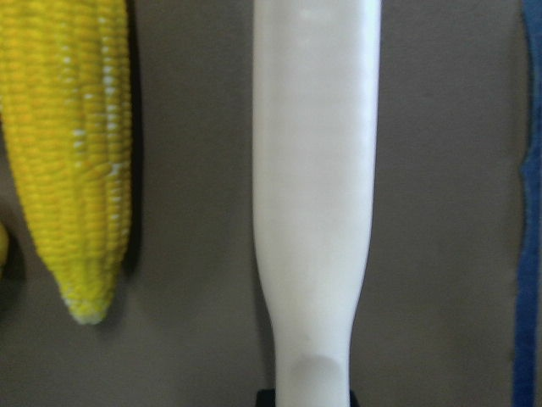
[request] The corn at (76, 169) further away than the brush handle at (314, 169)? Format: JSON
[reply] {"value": true}
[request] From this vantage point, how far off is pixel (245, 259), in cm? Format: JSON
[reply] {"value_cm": 19}
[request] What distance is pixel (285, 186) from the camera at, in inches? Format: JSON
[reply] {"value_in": 4}
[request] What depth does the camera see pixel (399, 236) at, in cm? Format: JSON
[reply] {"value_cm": 18}
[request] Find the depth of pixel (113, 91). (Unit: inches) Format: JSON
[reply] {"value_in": 5}
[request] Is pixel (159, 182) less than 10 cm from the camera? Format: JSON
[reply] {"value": false}
